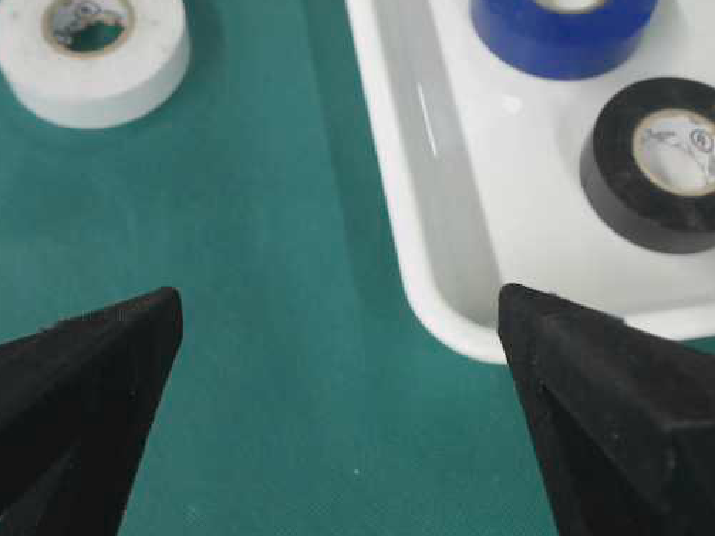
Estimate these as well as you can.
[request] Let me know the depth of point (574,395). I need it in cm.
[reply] It's about 11.6cm away.
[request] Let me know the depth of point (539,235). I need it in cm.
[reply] It's about 34.6cm away.
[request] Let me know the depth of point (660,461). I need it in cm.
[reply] It's about 9.0cm away.
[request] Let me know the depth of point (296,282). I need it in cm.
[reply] It's about 33.3cm away.
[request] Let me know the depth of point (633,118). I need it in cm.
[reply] It's about 34.8cm away.
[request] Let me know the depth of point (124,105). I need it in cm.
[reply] It's about 35.3cm away.
